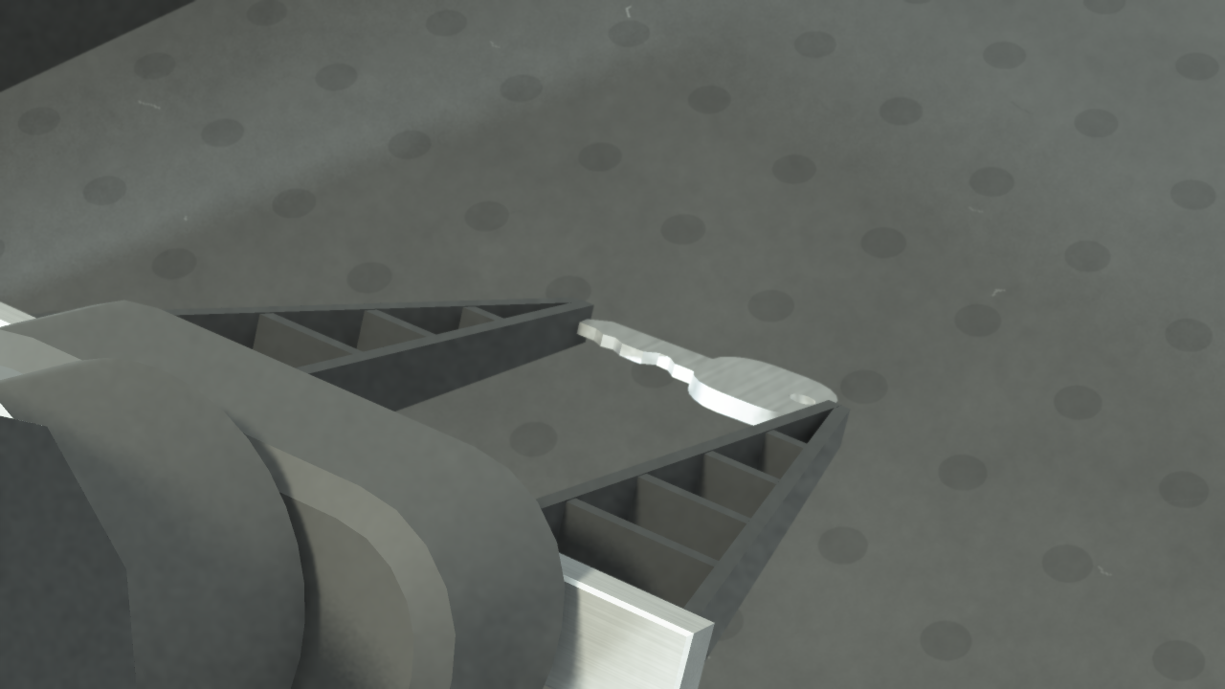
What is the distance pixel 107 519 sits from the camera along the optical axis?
0.309 metres

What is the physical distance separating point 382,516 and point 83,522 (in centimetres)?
8.1

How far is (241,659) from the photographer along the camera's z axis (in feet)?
1.060

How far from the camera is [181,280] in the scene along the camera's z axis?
86.0 centimetres

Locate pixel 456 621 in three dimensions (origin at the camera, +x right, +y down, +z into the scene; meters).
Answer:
(-0.017, 0.030, 0.330)

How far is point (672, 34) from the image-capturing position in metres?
0.926

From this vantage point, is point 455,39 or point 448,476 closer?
point 448,476

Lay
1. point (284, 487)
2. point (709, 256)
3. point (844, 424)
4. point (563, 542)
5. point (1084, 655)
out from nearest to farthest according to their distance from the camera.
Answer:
point (284, 487)
point (563, 542)
point (844, 424)
point (1084, 655)
point (709, 256)

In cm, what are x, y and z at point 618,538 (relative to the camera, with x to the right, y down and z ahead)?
(0.1, 2.4, 37.7)

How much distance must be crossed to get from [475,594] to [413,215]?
0.545m

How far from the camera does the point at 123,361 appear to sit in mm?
338

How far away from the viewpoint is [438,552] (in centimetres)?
33.1

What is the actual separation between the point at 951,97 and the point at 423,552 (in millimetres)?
589

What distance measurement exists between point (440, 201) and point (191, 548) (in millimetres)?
564

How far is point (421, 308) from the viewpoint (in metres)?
0.444

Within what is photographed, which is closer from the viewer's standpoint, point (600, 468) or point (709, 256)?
point (600, 468)

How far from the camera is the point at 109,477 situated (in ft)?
1.026
